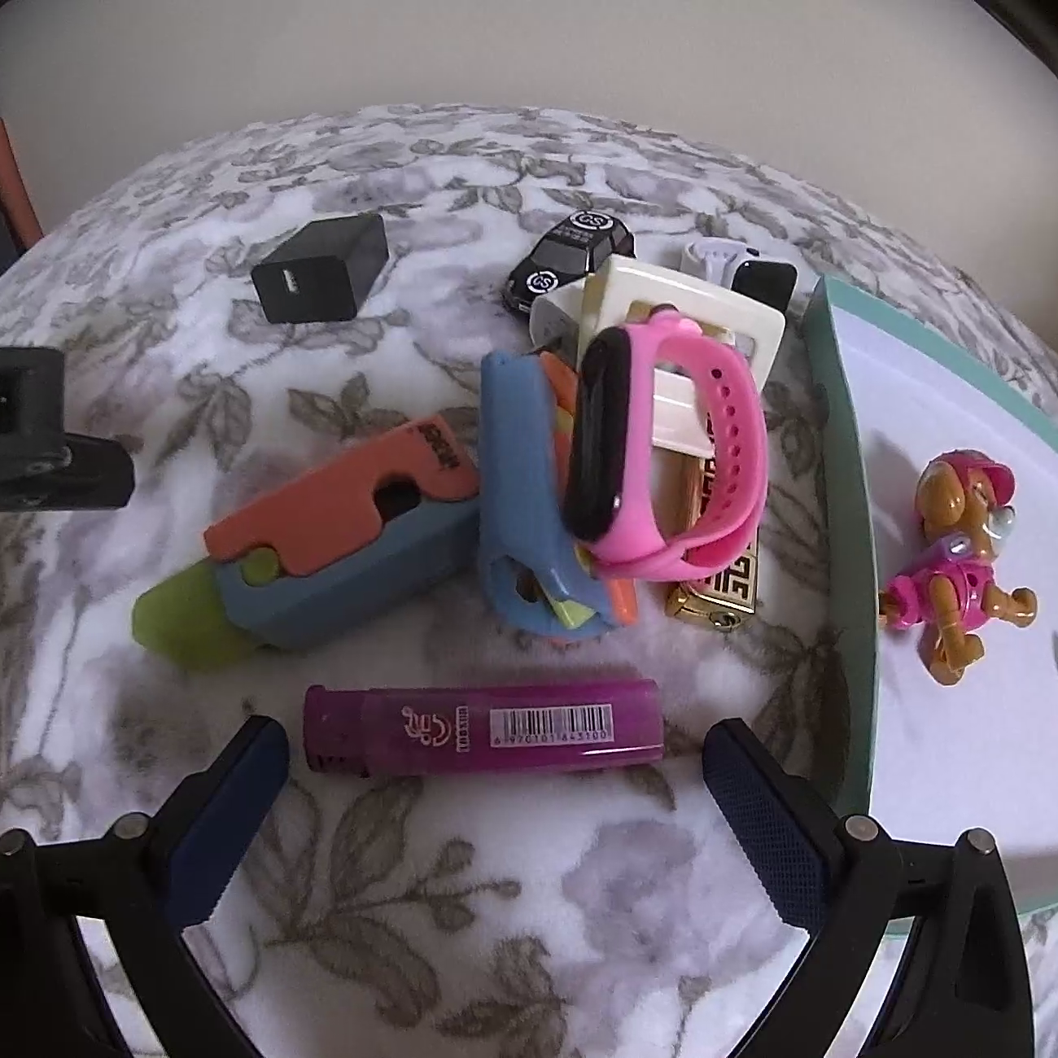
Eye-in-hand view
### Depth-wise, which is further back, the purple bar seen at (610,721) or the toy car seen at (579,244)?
the toy car

